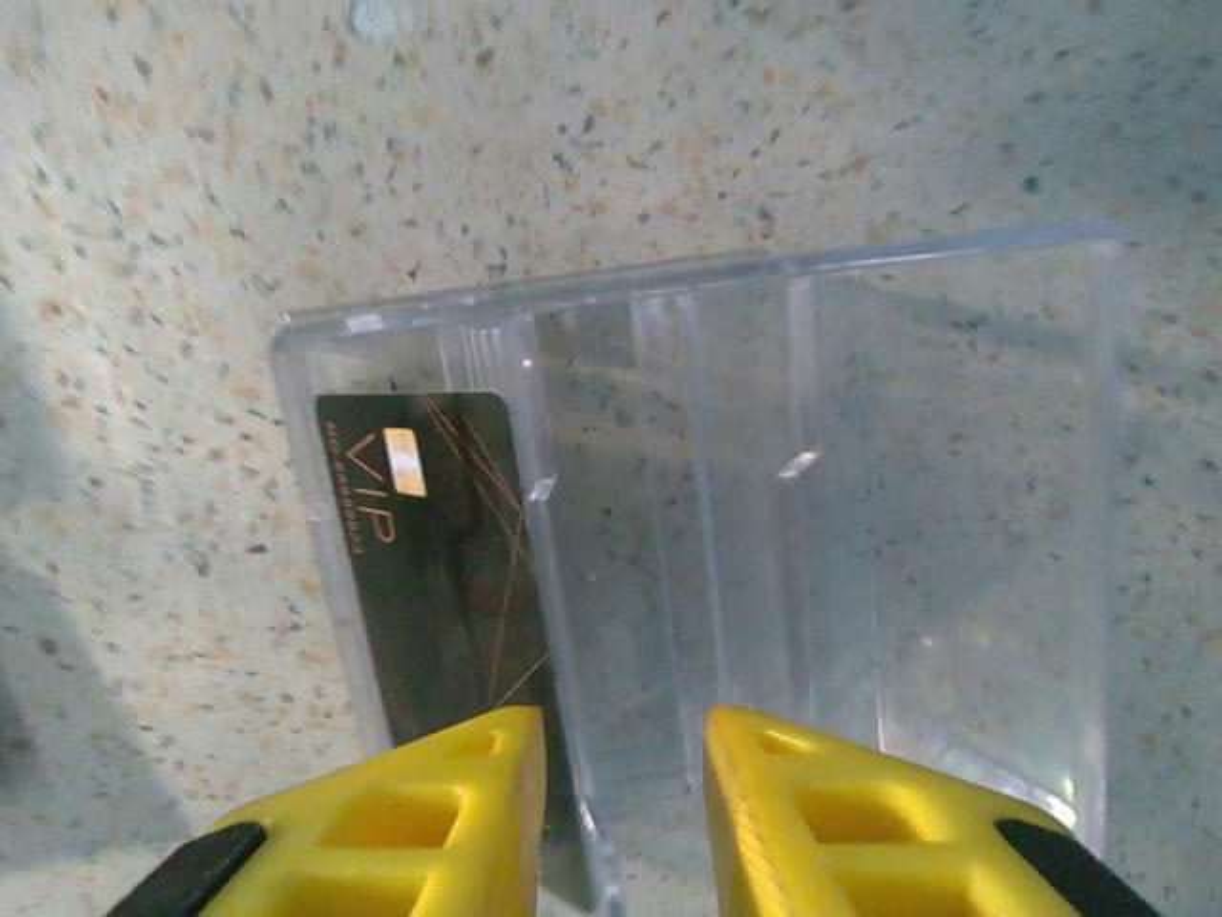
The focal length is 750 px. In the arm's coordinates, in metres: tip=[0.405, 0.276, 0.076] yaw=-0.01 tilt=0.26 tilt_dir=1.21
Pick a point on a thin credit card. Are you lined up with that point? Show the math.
Thin credit card: pixel (422, 467)
Where the gripper would land: (595, 570)
Gap right in the image ≈ -0.028 m
Gap up in the image ≈ 0.029 m
Image right, in the arm's axes = (cos(yaw), sin(yaw)) = (cos(-0.01), sin(-0.01)) = (1.000, -0.010)
Image up, in the arm's axes = (-sin(yaw), cos(yaw)) = (0.010, 1.000)
Move = gap right × image right + gap up × image up = -0.028 × (1.000, -0.010) + 0.029 × (0.010, 1.000) = (-0.028, 0.029) m
Goal = tip + move = (0.405, 0.276) + (-0.028, 0.029) = (0.377, 0.305) m
Length of the move = √((-0.028)² + 0.029²) = 0.040 m
Lined up (within 0.02 m)? 0.040 ≥ 0.02, so no
